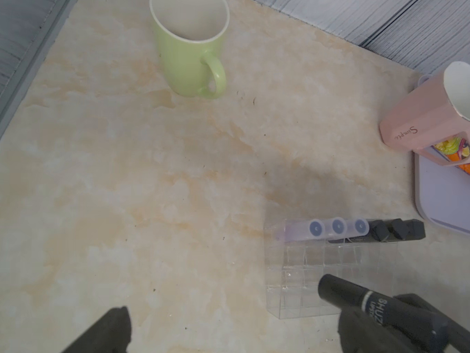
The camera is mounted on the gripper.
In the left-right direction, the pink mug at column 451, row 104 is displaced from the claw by 26.3 cm to the right.
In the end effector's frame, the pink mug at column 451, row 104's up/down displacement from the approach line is 4.2 cm up.
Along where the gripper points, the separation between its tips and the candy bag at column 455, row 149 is 27.7 cm.
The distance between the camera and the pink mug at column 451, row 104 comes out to 27.3 cm.
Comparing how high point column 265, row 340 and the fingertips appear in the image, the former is lower.
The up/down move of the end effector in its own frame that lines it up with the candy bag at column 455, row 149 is 2.9 cm down.
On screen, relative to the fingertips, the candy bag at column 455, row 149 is higher.
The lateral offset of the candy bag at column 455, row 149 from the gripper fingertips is 34.9 cm to the right.
